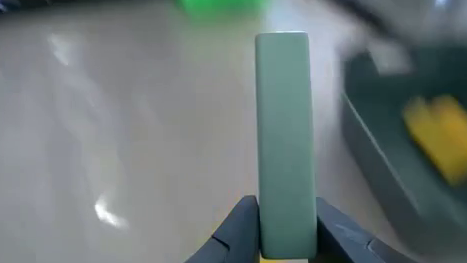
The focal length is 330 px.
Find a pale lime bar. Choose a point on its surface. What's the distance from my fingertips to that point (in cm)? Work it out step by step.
Where the fingertips would meet: pixel (289, 214), depth ≈ 10.9 cm
Pale lime bar: pixel (283, 80), depth ≈ 8.6 cm
Forward = object depth - fingertip depth = 8.6 - 10.9 = -2.3 cm
Right of the fingertips ≈ -0.4 cm
Down from the fingertips ≈ -3.9 cm
Total distance = sqrt(forward^2 + right^2 + down^2) = sqrt((-2.3)^2 + (-0.4)^2 + (-3.9)^2) = 4.5 cm
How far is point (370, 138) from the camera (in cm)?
25.5
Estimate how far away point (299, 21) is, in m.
0.478
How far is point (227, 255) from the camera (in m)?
0.067
